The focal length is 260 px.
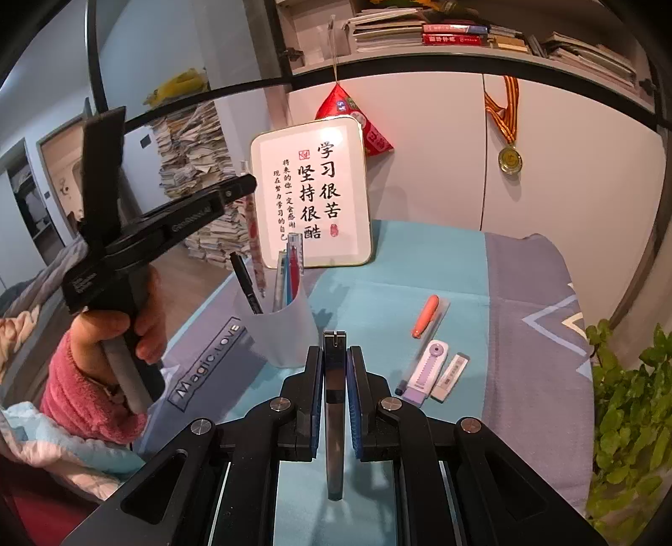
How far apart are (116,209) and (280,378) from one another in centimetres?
24.0

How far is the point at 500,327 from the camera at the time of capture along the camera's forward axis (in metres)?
0.269

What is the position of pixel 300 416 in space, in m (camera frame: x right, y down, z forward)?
(-0.011, 0.045, 0.073)

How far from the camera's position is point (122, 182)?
2266 millimetres

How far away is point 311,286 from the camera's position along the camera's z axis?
39.2 cm

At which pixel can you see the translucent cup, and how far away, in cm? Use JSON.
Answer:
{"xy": [282, 332], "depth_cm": 24.5}

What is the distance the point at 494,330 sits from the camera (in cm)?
26.8

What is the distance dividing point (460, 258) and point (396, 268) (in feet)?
0.357

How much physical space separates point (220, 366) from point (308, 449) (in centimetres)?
28.3

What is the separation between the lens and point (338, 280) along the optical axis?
393 mm

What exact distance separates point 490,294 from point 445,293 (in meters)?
0.067

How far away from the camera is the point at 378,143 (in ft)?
1.833

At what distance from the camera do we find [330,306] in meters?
0.352

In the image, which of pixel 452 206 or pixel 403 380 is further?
pixel 452 206

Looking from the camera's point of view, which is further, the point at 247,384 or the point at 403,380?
the point at 247,384

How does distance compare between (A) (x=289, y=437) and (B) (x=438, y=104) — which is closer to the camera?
(A) (x=289, y=437)

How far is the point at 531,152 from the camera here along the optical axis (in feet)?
1.349

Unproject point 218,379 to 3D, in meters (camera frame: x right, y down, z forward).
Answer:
(-0.147, 0.131, 0.280)
